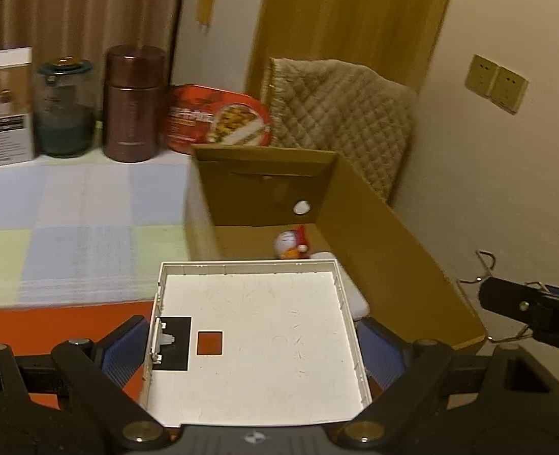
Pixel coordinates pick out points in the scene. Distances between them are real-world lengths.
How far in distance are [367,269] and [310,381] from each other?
0.352 metres

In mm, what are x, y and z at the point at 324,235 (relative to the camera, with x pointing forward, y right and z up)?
(580, 69, -12)

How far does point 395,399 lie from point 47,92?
65.1 cm

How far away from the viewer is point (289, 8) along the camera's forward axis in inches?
27.10

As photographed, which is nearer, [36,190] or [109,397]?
[109,397]

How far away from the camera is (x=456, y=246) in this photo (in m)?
0.910

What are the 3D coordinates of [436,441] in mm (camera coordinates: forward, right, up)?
(55, 28, -37)

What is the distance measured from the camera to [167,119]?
66.7cm

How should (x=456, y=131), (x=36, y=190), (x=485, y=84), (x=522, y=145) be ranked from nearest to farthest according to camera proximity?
(x=36, y=190), (x=522, y=145), (x=485, y=84), (x=456, y=131)

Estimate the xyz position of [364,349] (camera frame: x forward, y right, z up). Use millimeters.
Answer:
(135, 32, -45)

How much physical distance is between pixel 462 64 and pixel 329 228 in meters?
0.626

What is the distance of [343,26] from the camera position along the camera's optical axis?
75.9 cm

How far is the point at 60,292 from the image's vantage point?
14.92 inches

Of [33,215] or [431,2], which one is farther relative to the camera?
[431,2]

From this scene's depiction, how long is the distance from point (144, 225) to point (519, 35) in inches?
34.37

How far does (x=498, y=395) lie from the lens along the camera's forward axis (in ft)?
0.213

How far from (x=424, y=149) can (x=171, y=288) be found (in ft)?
3.138

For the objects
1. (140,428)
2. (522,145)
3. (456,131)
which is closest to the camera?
(140,428)

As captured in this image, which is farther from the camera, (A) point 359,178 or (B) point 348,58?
(B) point 348,58

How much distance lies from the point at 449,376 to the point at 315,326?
3.07 inches

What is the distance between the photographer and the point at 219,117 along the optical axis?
66.6 centimetres

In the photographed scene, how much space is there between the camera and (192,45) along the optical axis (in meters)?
1.132

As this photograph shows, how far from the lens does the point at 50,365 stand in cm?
8.1
